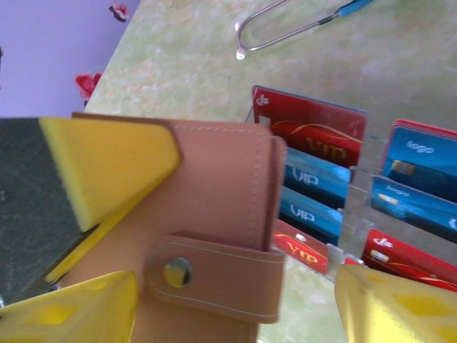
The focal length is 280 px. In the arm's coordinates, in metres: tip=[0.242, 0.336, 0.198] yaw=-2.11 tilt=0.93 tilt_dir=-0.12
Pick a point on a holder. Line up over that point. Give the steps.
Holder: pixel (214, 200)
Going straight down, the gripper lands at: (235, 280)
Offset right in the picture ≈ -0.003 m
Offset up in the picture ≈ 0.026 m
Picture right, in the arm's axes = (cos(yaw), sin(yaw)) = (cos(-2.11), sin(-2.11)) = (-0.513, -0.858)
Picture up, in the arm's axes = (-sin(yaw), cos(yaw)) = (0.858, -0.513)
Move = offset right × picture right + offset up × picture up = -0.003 × (-0.513, -0.858) + 0.026 × (0.858, -0.513) = (0.024, -0.011) m
New position = tip + move = (0.242, 0.336) + (0.024, -0.011) = (0.266, 0.325) m
Length of the move = √(0.024² + (-0.011)²) = 0.026 m
Lined up before the move (within 0.02 m)? 0.026 ≥ 0.02, so no
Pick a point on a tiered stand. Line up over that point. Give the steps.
Tiered stand: pixel (350, 221)
Going straight down, the gripper lands at: (235, 280)
Offset right in the picture ≈ 0.026 m
Offset up in the picture ≈ 0.038 m
Picture right, in the arm's axes = (cos(yaw), sin(yaw)) = (cos(-2.11), sin(-2.11)) = (-0.513, -0.858)
Picture up, in the arm's axes = (-sin(yaw), cos(yaw)) = (0.858, -0.513)
Move = offset right × picture right + offset up × picture up = 0.026 × (-0.513, -0.858) + 0.038 × (0.858, -0.513) = (0.019, -0.042) m
New position = tip + move = (0.242, 0.336) + (0.019, -0.042) = (0.261, 0.294) m
Length of the move = √(0.019² + (-0.042)²) = 0.046 m
Lined up before the move (within 0.02 m)? 0.046 ≥ 0.02, so no
